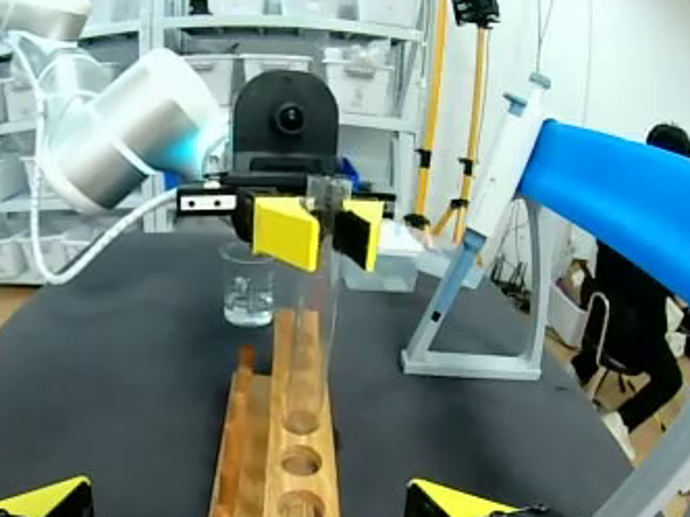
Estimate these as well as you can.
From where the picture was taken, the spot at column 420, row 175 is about 181.4 cm away.
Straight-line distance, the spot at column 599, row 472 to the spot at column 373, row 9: 184.2 cm.
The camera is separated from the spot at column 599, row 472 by 32.1 cm.
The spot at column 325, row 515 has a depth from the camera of 17.0 cm.
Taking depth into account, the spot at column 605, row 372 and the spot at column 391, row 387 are 151.6 cm apart.
